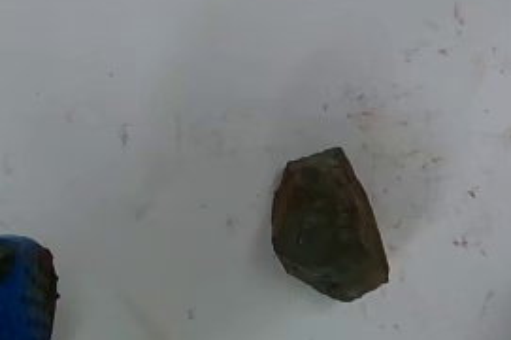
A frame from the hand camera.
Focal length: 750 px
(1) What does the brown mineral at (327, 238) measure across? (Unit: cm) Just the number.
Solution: 1.8
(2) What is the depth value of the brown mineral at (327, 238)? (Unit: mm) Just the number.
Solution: 126
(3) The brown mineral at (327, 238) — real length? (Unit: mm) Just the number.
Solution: 26
